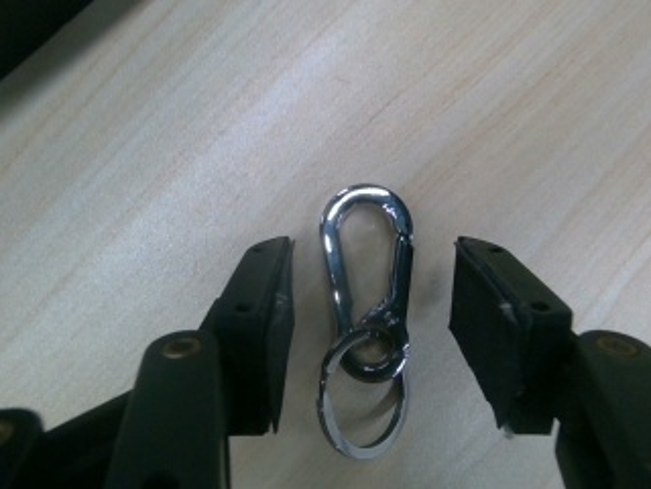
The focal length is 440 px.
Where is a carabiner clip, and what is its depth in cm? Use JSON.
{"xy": [383, 318], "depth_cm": 10.0}
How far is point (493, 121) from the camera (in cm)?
12.2
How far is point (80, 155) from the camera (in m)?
0.108
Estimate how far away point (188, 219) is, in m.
0.111
